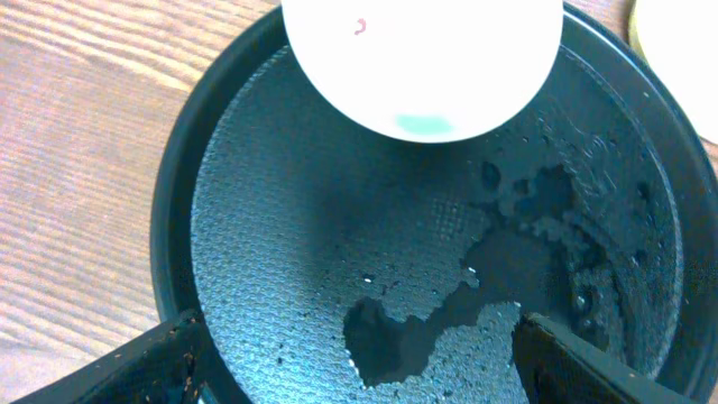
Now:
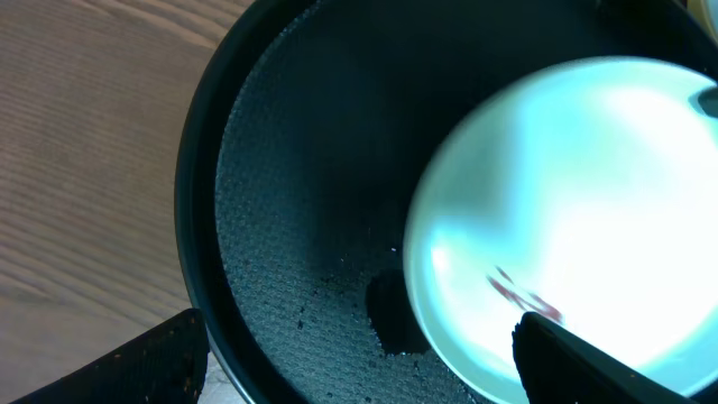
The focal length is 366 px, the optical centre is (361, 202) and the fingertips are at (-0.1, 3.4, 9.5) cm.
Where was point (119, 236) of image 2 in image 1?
[94, 276]
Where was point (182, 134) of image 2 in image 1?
[160, 160]
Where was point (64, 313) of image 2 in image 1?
[37, 358]
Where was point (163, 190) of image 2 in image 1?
[139, 229]
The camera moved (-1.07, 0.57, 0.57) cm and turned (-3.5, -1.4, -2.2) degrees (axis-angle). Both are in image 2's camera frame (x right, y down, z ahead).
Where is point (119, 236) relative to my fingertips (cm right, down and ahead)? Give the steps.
Match in image 1: (94, 276)
Lens distortion: small, but there's too little parallax to triangulate reliably
Depth ~ 22.2 cm
Right of the camera ~ -14.9 cm
Down from the camera ~ 2.1 cm
Offset = (right, down, depth) - fingertips = (-14.9, 2.1, 22.2) - (-0.1, 3.4, 9.5) = (-14.8, -1.3, 12.7) cm
Between the fingers? no
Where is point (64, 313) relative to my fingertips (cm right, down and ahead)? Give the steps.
Match in image 1: (37, 358)
Lens distortion: small
With the camera's turn undone = (37, 358) rotated by (3.5, 1.4, 2.2) degrees = (55, 318)
Parallax in x = 55 - 64 = -9 px, too small to triangulate
Depth ~ 21.3 cm
Right of the camera ~ -17.6 cm
Down from the camera ~ 6.6 cm
Offset = (right, down, depth) - fingertips = (-17.6, 6.6, 21.3) - (-0.1, 3.4, 9.5) = (-17.5, 3.2, 11.8) cm
Between the fingers? no
